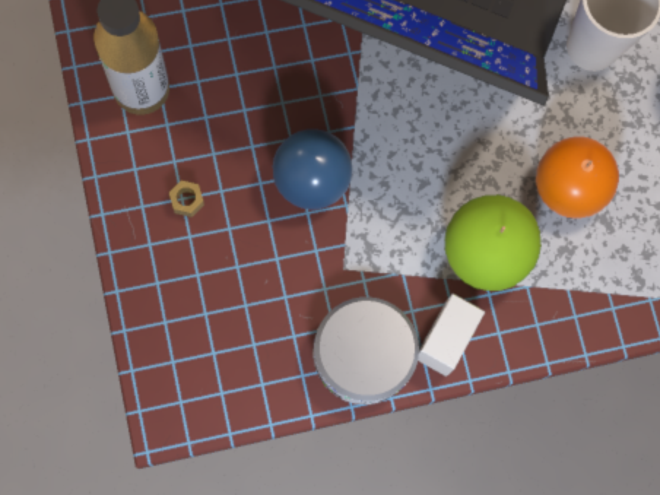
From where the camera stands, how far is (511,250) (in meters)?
0.897

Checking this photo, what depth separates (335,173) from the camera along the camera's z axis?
918 mm

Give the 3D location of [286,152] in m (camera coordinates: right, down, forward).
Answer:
(-0.035, -0.077, 0.922)

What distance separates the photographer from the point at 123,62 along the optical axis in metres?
0.879

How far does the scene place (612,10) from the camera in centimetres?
99.7

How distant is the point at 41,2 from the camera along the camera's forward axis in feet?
6.149

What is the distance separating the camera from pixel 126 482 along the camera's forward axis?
1.693 meters

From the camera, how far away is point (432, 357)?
90.2 centimetres

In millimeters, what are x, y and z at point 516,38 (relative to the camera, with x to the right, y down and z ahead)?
(166, -185, 1006)

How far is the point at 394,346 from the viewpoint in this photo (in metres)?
0.911

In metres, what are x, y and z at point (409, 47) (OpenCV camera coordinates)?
(0.057, -0.142, 0.807)

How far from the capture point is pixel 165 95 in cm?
98.1
